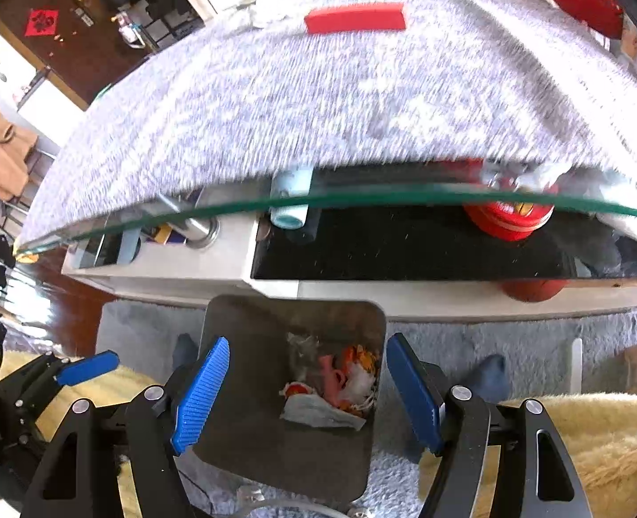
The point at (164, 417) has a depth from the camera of 6.3 centimetres.
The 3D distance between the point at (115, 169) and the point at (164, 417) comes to 21.2 centimetres.
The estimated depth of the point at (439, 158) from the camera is 9.4 centimetres.
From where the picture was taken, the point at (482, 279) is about 23.4 centimetres away.
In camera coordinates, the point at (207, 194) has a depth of 12.4 centimetres.
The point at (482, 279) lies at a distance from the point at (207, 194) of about 24.7 centimetres.
